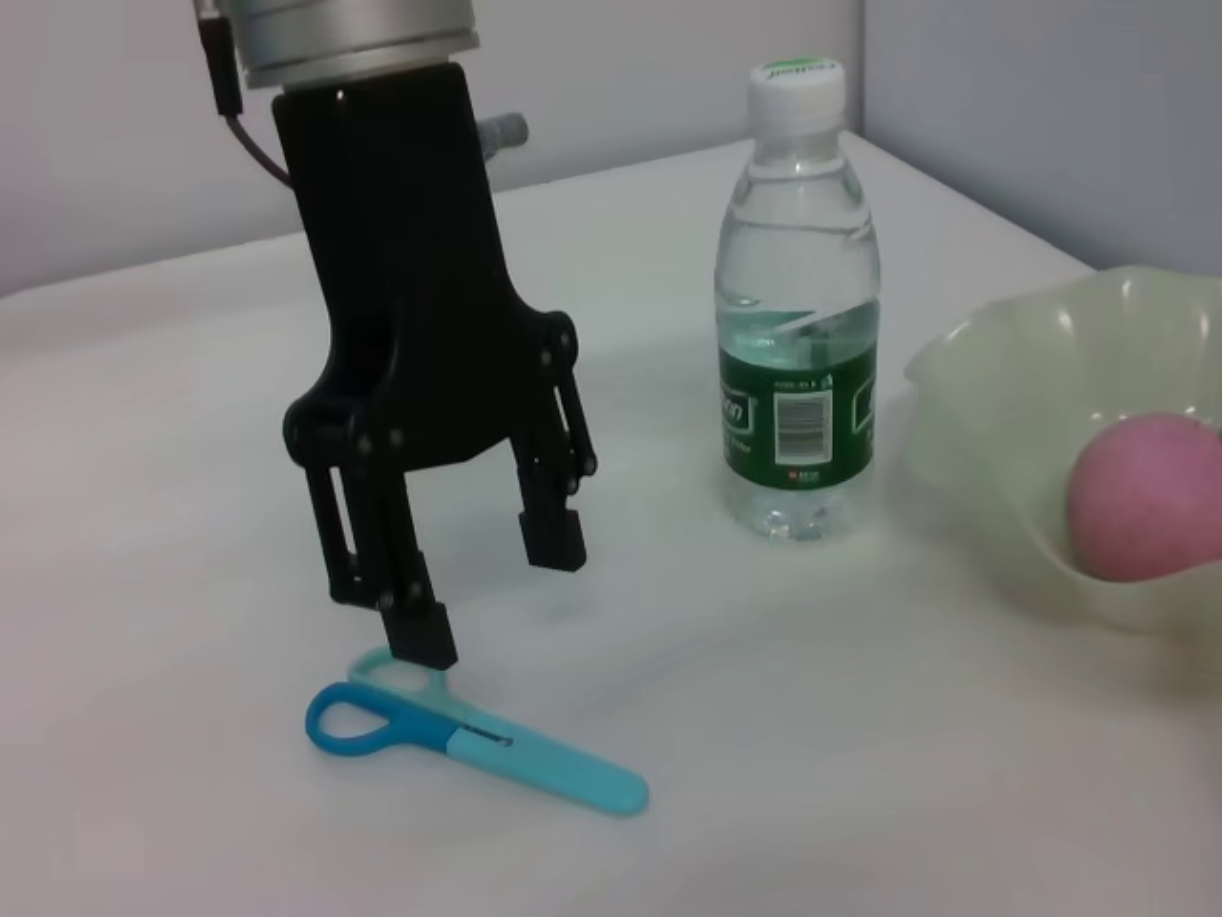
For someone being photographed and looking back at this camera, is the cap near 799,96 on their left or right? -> left
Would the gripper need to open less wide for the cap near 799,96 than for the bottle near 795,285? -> yes
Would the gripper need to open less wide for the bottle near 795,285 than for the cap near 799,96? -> no
